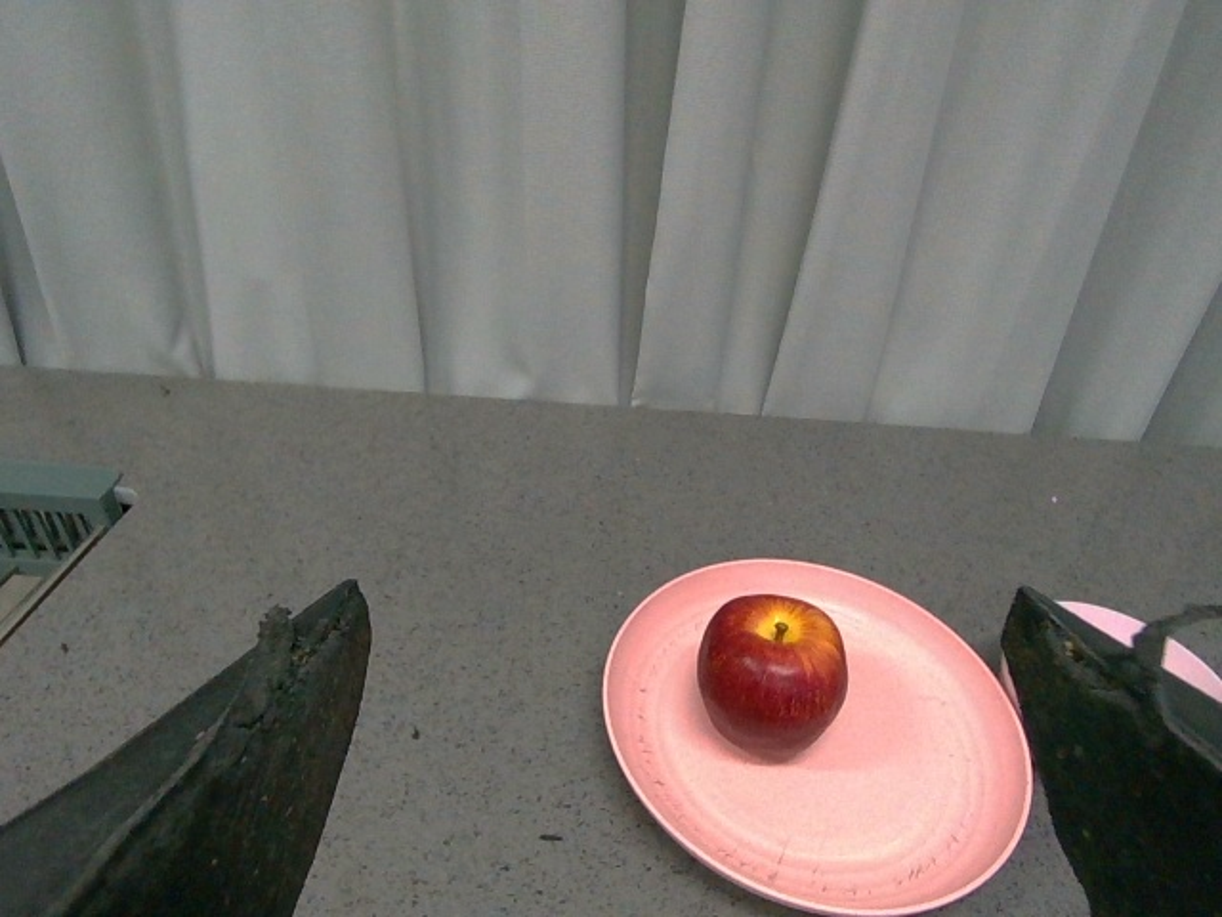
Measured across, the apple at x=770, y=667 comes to 2.9in.
